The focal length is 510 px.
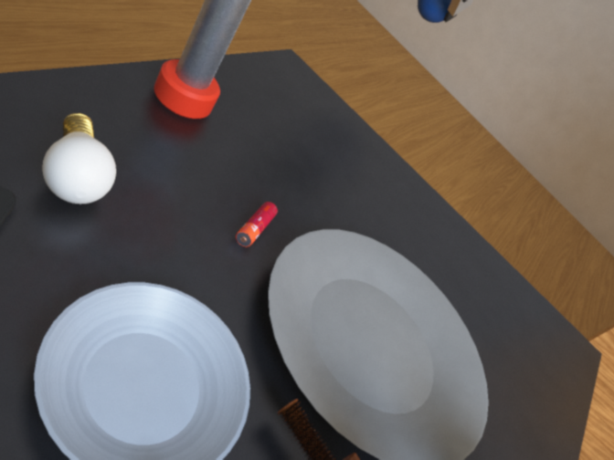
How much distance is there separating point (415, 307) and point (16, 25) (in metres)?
1.650

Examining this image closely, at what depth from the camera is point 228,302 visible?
458mm

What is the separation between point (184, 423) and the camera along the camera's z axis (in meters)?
0.362

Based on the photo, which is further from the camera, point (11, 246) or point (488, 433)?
point (488, 433)

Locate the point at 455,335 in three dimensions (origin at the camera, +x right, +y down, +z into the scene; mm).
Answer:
(166, 118, 576)

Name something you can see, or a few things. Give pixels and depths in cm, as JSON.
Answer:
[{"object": "plate", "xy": [142, 377], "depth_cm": 36.6}, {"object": "bulb", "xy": [79, 163], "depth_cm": 39.9}, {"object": "battery", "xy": [256, 224], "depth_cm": 51.6}]

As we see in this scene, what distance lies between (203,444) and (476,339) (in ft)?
1.269

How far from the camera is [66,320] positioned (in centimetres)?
34.4

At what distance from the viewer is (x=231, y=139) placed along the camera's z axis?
2.032ft

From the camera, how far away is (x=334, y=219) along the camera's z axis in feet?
2.052

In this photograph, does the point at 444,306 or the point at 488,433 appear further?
the point at 444,306

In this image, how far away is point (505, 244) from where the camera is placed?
7.942ft

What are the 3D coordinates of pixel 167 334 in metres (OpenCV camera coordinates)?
(-0.111, 0.083, 0.397)

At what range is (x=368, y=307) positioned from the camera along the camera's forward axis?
548mm

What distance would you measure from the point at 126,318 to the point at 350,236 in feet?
0.922

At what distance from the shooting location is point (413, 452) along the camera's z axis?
43.9cm

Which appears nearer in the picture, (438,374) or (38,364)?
(38,364)

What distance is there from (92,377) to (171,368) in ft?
0.191
